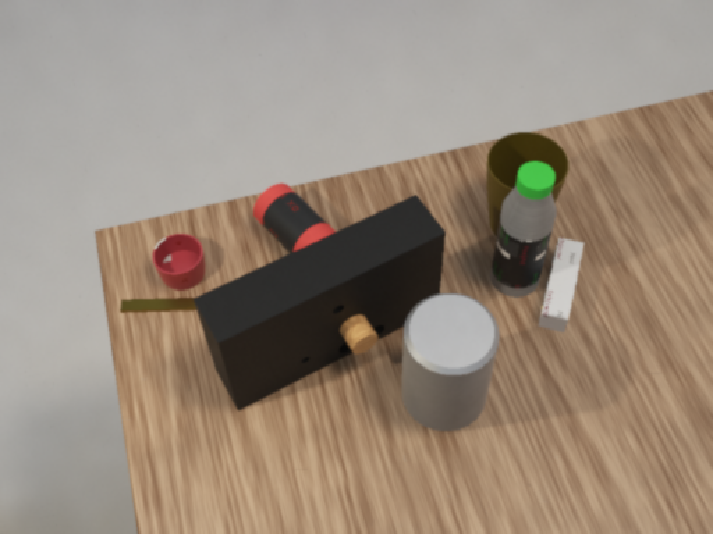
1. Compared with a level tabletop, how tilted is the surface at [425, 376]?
around 90 deg
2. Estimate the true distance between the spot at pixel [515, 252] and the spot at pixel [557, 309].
around 6.9 cm
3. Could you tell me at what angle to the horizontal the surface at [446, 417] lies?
around 90 deg
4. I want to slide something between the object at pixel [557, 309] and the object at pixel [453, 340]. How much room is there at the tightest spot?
around 7.5 cm
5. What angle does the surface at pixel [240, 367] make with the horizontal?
around 90 deg
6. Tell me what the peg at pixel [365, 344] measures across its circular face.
around 2.5 cm
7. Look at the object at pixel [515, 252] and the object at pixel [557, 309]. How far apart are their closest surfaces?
around 0.8 cm
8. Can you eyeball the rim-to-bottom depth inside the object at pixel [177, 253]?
around 2.3 cm
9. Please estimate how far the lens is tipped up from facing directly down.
around 35 deg
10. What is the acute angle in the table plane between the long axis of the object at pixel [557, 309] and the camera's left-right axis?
around 73 deg
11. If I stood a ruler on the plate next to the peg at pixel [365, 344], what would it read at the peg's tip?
around 2.2 cm
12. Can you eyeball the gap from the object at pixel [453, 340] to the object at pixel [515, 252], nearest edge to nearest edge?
around 8.3 cm
